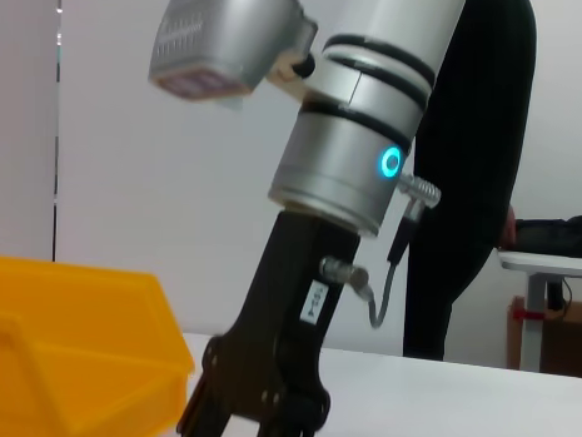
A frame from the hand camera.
Query: Which is nearest the camera out of the point at (152,314) and the point at (217,215)?
Result: The point at (152,314)
